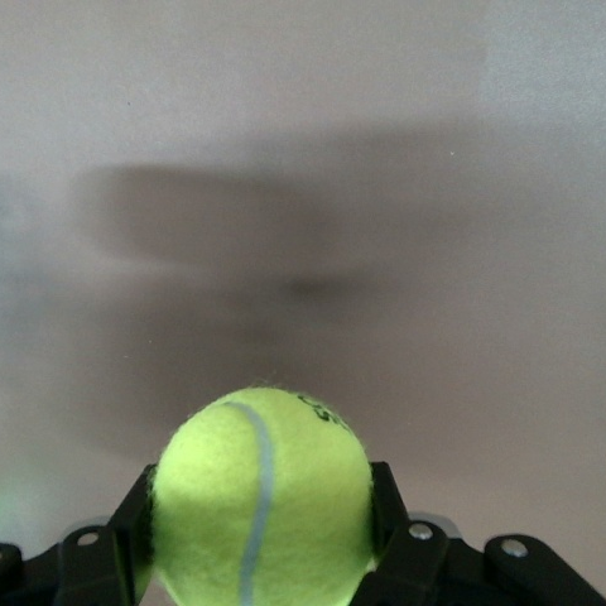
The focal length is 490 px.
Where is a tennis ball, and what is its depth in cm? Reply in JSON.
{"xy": [261, 489], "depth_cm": 11.0}
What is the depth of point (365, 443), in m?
0.401
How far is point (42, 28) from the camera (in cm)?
37.6
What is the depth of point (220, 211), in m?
0.375
